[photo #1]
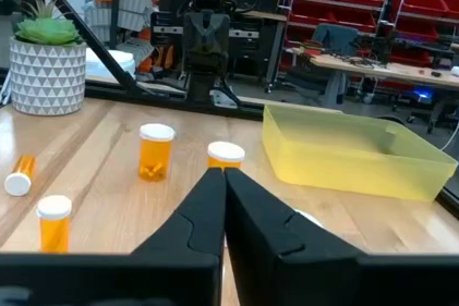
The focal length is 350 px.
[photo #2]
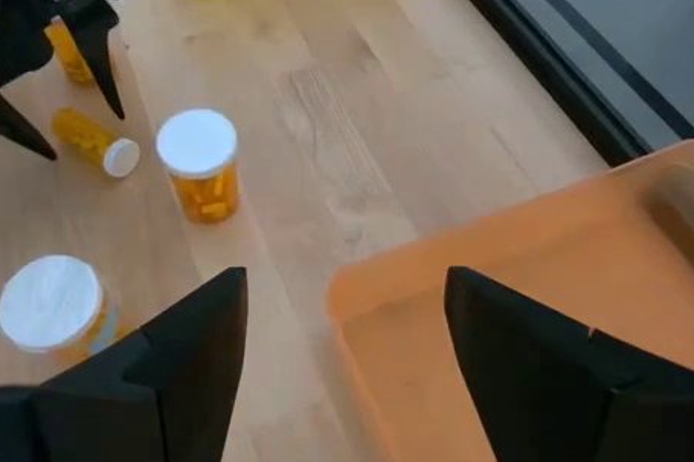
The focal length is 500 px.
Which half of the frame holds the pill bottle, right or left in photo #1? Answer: Left
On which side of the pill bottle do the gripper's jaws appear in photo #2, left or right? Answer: Right
